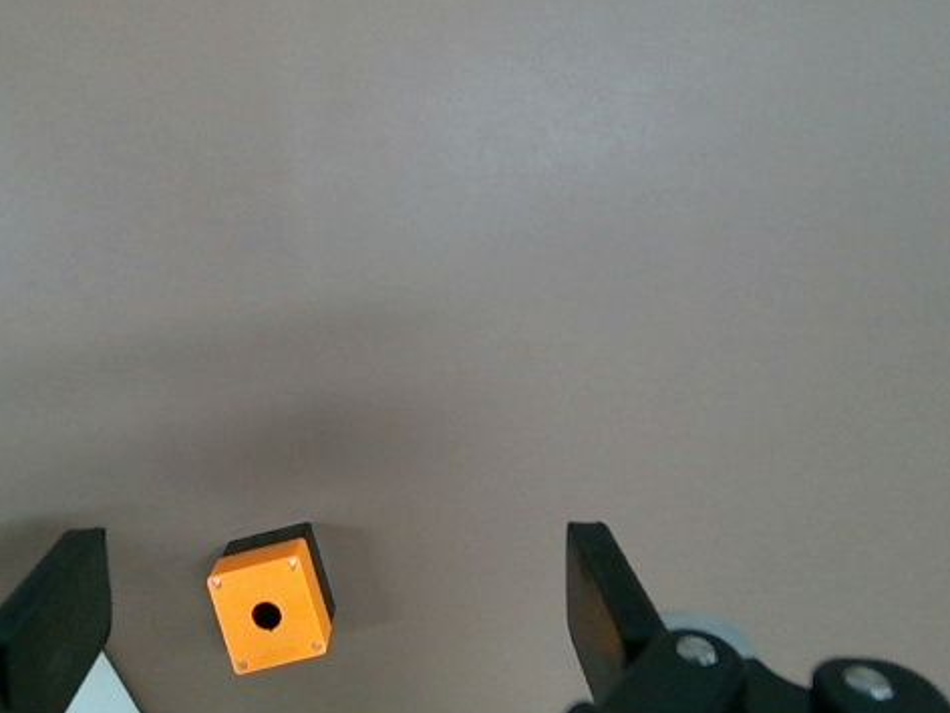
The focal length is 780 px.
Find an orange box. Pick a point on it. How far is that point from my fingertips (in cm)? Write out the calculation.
Where the fingertips would meet: pixel (338, 536), depth: about 16.4 cm
Orange box: pixel (270, 593), depth: about 57.6 cm
Forward = object depth - fingertip depth = 57.6 - 16.4 = 41.2 cm
Right of the fingertips: about -7.7 cm
Down from the fingertips: about 19.3 cm
Distance = sqrt(forward^2 + right^2 + down^2) = sqrt(41.2^2 + (-7.7)^2 + 19.3^2) = 46.1 cm
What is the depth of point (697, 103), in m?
0.589
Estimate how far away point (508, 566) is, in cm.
62.7
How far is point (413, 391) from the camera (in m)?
0.620
